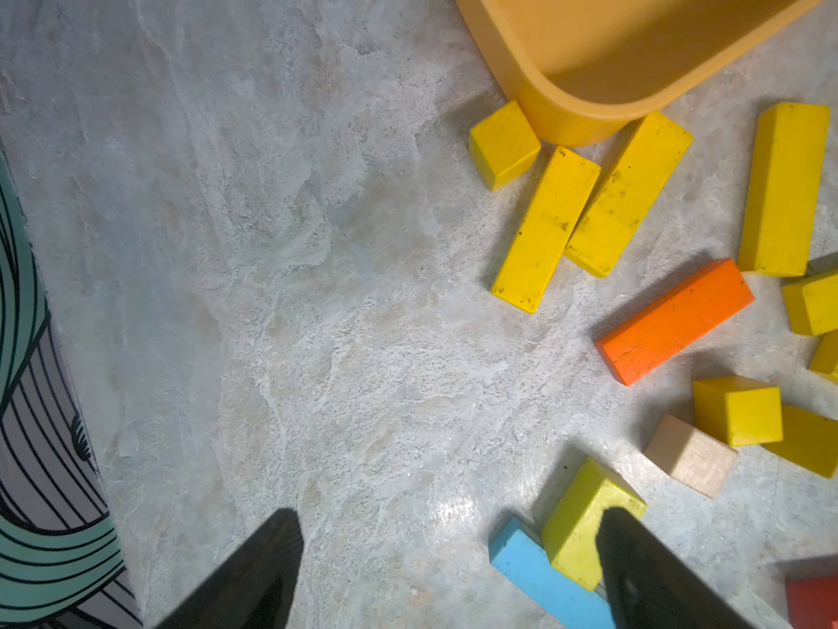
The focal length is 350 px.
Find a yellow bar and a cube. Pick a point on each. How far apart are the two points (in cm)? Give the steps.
Yellow bar: pixel (624, 197), depth ≈ 20.6 cm
Cube: pixel (683, 451), depth ≈ 19.6 cm
Offset in the image plane ≈ 13.8 cm
Depth offset = 20.6 − 19.6 = 1.0 cm
Distance = √(offset in the image plane² + depth offset²) = √(13.8² + 1.0²) = 13.8 cm
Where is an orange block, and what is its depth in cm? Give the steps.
Location: (712, 295)
Opposite edges: (609, 366), (741, 275)
Size in the image = √((741 − 609)² + (366 − 275)²) = 160 px
Actual size ≈ 9.1 cm
Depth = focal length × actual size ÷ size in the image = 350 × 9.1 ÷ 160 = 19.9 cm
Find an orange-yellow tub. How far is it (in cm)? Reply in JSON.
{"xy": [593, 62], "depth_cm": 21.5}
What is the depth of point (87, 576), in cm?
27.1
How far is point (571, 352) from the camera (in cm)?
22.4
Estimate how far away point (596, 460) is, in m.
0.221
